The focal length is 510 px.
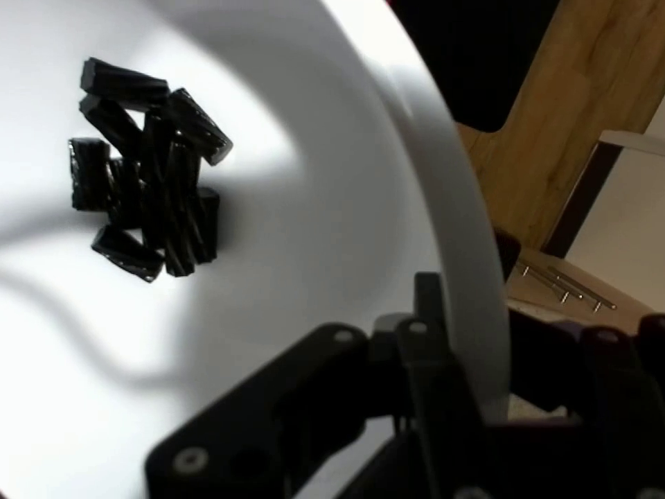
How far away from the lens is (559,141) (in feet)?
5.423

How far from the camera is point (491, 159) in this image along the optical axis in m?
1.589

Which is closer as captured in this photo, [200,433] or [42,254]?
[200,433]

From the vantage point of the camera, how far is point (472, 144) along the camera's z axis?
1550mm

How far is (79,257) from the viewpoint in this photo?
230 mm

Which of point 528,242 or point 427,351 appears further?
point 528,242

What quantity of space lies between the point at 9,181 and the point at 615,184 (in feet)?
5.909

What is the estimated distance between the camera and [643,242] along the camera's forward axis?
4.964ft

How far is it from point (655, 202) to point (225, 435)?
5.749 ft

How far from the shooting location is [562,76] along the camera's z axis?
157.0 centimetres

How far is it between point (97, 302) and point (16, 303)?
0.032m

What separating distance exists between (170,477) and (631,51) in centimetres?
193.0

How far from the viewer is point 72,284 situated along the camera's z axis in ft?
0.755

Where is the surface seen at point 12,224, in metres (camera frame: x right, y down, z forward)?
(-0.137, -0.011, 0.221)

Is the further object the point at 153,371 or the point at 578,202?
the point at 578,202

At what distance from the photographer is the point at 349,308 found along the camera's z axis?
0.637 ft

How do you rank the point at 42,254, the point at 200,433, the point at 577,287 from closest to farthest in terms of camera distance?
the point at 200,433 → the point at 42,254 → the point at 577,287

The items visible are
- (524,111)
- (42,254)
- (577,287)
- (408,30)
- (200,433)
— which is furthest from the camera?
(524,111)

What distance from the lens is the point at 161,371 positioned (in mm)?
229

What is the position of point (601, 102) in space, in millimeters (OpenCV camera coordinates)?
(881, -482, 1645)

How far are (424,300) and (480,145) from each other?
60.20 inches

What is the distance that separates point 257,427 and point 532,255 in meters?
1.684

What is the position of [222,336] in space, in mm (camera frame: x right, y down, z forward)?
(-49, 39, 229)
